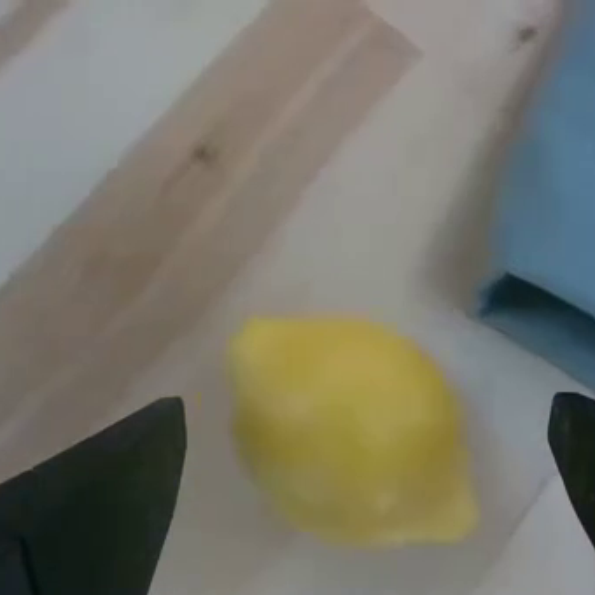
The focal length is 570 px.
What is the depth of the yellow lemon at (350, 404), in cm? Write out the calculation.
Real span ≈ 5.0 cm
Edges: (346, 319), (359, 546)
Apparent span = √((359 − 346)² + (546 − 319)²) = 227 px
Distance from the camera = focal length × real span / apparent span = 570 × 5.0 / 227 = 12.6 cm
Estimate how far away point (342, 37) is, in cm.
14.8
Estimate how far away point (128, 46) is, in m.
0.14
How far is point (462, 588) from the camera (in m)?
0.14
